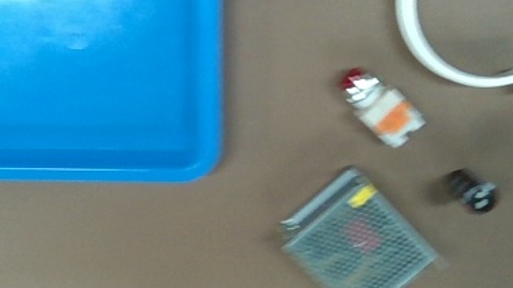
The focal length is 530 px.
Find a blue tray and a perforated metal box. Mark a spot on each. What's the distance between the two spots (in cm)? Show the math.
Blue tray: at (41, 23), depth ≈ 50.4 cm
Perforated metal box: at (354, 243), depth ≈ 50.8 cm
Difference across the image ≈ 36.6 cm
Depth difference = 50.8 - 50.4 = 0.4 cm
Distance = √(difference across the image² + depth difference²) = √(36.6² + 0.4²) = 36.6 cm
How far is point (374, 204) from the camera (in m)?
0.497
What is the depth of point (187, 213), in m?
0.548
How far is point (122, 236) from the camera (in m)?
0.557
